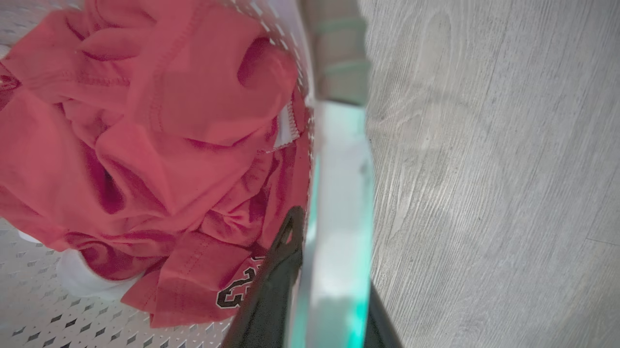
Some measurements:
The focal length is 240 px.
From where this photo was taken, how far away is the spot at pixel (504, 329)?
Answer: About 31.5 centimetres from the camera.
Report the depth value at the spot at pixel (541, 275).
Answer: I'd say 29.8 centimetres.
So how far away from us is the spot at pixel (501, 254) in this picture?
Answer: The depth is 30.1 centimetres.
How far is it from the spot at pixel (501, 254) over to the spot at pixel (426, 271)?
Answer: That's roughly 9.7 centimetres.
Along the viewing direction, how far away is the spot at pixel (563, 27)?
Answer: Roughly 25.6 centimetres from the viewpoint.
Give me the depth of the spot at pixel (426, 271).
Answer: Around 31.6 centimetres.
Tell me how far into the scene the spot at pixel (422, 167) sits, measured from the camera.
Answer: It's 29.7 centimetres away.
